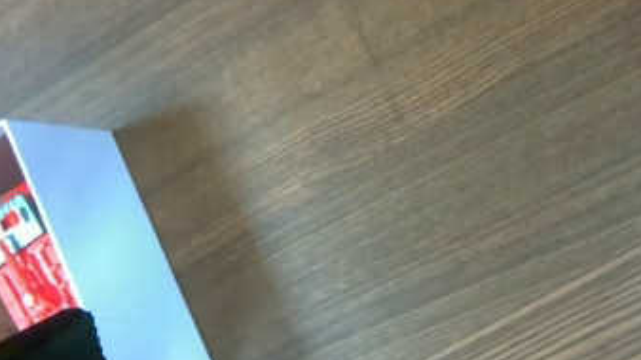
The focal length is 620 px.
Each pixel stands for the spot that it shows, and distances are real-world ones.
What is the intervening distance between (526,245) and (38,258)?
0.27 meters

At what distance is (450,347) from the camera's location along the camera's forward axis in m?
0.36

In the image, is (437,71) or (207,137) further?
(207,137)

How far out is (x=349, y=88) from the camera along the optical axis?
379 millimetres

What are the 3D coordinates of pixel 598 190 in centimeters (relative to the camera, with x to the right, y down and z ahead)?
(15.9, 0.7, 33.7)

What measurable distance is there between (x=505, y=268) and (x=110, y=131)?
0.881 ft

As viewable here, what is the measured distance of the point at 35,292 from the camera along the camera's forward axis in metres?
0.36

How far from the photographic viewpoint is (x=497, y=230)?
0.35m

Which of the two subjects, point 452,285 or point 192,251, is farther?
point 192,251

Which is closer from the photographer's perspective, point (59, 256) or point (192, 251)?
point (59, 256)

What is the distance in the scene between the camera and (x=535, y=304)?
348mm

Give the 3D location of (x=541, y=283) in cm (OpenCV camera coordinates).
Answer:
(12.7, 5.9, 34.7)

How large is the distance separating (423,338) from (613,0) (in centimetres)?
22.7

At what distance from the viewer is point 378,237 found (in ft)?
1.23

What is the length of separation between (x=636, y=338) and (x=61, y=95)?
1.291 feet

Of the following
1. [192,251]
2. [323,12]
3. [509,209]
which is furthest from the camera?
[192,251]

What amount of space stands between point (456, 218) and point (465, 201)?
0.01 m

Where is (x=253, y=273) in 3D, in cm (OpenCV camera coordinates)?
(-4.0, 5.7, 39.8)

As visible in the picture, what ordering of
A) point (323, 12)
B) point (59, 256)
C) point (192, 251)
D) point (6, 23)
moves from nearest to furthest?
point (59, 256)
point (323, 12)
point (192, 251)
point (6, 23)

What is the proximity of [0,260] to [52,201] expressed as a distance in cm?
5.3

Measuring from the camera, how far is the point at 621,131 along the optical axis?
33.3 centimetres

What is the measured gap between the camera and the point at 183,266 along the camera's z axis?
411 mm

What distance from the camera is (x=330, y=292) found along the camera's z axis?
0.38 metres
